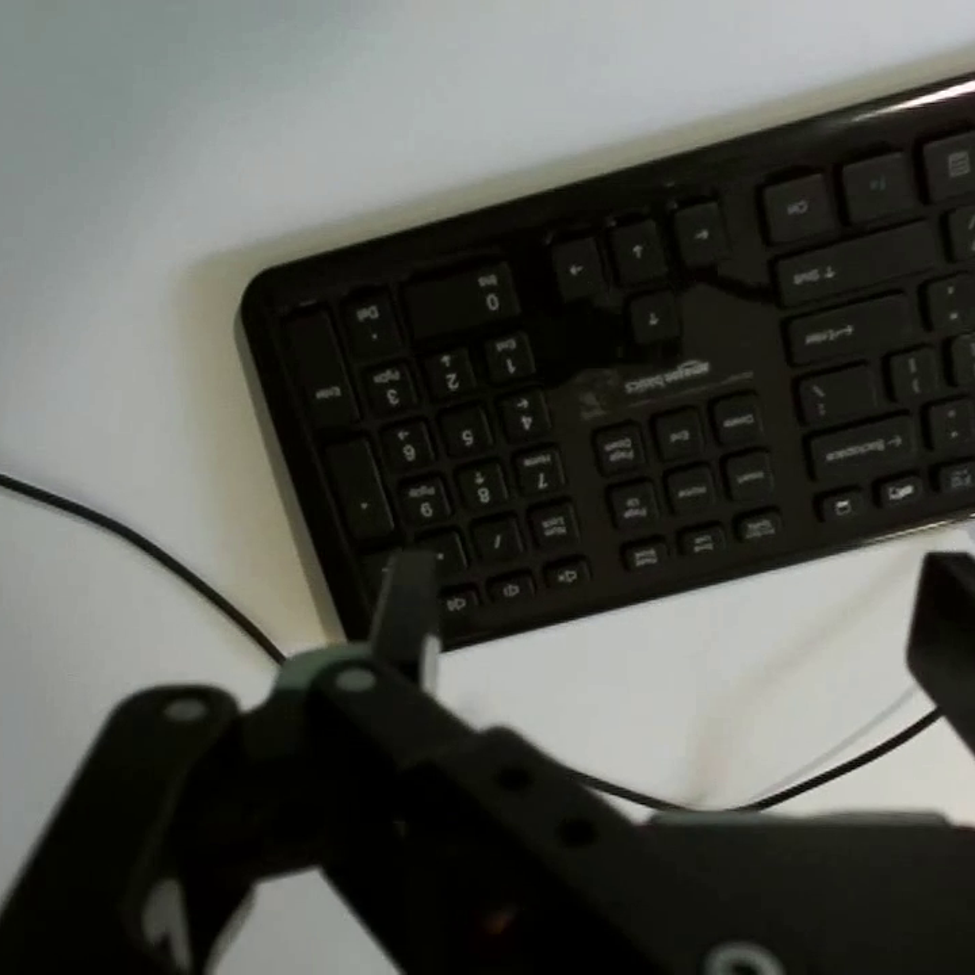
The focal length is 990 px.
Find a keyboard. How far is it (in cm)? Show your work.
Pixel: (958, 302)
Opposite edges: (783, 127), (890, 535)
Size in pixels = sqrt((890 - 783)^2 + (535 - 127)^2) = 422 px
Physical size ≈ 13.3 cm
Distance from the camera = focal length * physical size / size in pixels = 990 * 13.3 / 422 = 31.2 cm
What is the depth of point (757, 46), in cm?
29.1
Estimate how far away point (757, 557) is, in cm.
32.7
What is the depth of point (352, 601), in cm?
32.8
